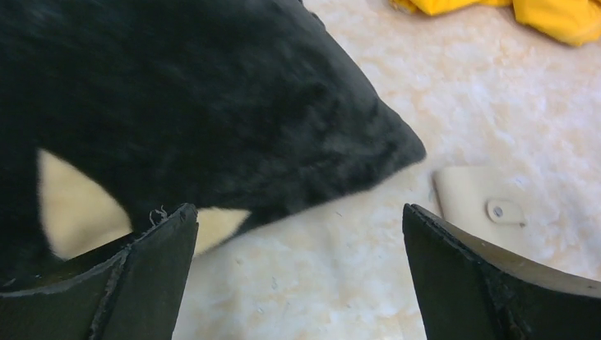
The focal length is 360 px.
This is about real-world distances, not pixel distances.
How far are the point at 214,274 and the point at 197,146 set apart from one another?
0.150 meters

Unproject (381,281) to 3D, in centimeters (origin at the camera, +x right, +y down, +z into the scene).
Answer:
(7.4, 10.2, 32.5)

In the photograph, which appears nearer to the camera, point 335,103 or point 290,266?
point 335,103

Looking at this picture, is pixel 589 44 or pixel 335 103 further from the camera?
pixel 589 44

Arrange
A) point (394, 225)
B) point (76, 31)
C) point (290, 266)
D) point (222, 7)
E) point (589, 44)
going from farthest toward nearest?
point (589, 44)
point (394, 225)
point (290, 266)
point (222, 7)
point (76, 31)

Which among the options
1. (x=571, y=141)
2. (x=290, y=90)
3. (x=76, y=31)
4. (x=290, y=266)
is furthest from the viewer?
(x=571, y=141)

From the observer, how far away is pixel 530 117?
438 mm

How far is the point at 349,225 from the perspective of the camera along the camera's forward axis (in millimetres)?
346

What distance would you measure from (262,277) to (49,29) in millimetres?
236

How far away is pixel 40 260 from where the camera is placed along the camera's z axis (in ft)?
0.622

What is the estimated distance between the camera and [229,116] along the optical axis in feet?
0.682

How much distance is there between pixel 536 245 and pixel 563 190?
84 millimetres

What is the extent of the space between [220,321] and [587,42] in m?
0.624

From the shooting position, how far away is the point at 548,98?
458mm

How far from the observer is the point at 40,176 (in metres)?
0.177

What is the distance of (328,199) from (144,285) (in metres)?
0.182

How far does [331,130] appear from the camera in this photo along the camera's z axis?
24.2cm

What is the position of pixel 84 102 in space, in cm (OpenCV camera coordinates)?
(-11.1, -3.5, 17.9)

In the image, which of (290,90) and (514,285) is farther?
(290,90)

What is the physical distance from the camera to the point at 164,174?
0.203m

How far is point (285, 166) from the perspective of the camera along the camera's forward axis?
9.25 inches

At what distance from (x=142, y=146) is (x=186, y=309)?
16.5 cm

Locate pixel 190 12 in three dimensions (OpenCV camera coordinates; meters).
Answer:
(-0.060, -0.086, 0.191)
